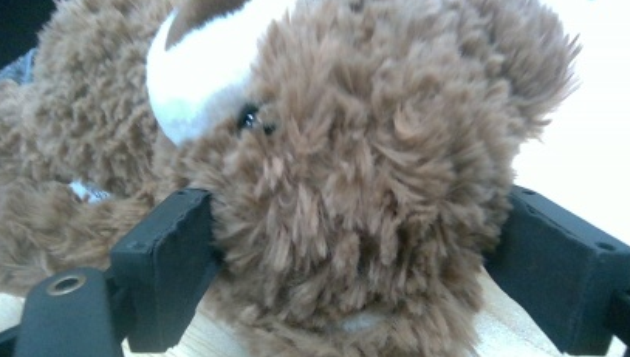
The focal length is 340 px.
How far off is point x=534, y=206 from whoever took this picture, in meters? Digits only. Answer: 0.075
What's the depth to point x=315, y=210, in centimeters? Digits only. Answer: 7.5
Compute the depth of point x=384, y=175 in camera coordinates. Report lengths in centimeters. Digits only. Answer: 7.4
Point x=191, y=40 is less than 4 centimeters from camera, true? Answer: nope
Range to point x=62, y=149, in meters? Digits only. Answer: 0.146
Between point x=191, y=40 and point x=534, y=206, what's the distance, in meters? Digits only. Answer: 0.095
